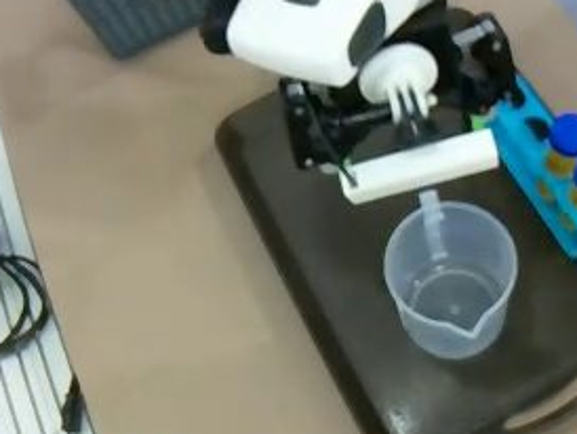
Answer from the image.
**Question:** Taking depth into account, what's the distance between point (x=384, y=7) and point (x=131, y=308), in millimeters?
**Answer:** 444

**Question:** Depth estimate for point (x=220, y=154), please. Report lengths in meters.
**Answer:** 0.76

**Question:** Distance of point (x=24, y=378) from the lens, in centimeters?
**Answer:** 86

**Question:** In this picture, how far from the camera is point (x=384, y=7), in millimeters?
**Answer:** 356

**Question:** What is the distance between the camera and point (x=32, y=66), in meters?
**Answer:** 0.88

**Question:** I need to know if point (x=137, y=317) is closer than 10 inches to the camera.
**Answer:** No

